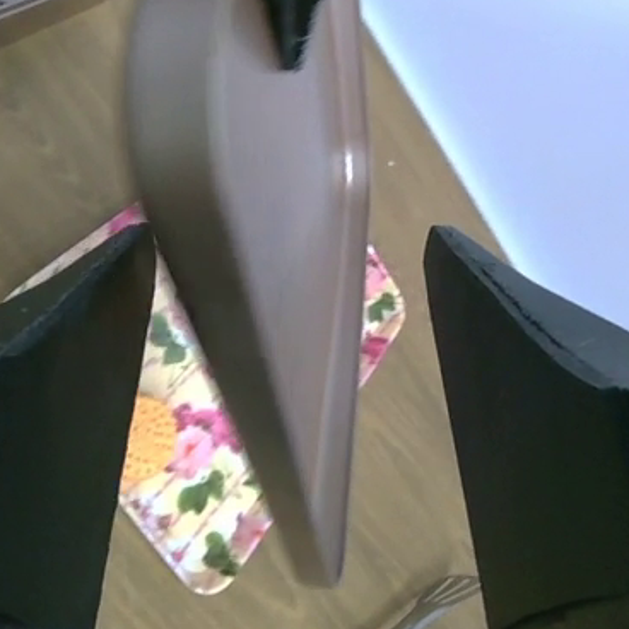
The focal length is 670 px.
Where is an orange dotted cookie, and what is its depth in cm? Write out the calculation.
Location: (152, 433)
Opposite edges: (145, 479), (159, 400)
Span in the image = √((159 − 145)² + (479 − 400)²) = 80 px
Actual span ≈ 4.4 cm
Distance from the camera = focal length × actual span ÷ span in the image = 670 × 4.4 ÷ 80 = 36.9 cm
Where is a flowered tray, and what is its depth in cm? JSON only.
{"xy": [202, 515], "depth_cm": 39.1}
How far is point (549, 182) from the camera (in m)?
0.689
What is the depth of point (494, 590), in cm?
10.0
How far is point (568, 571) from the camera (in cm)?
7.4
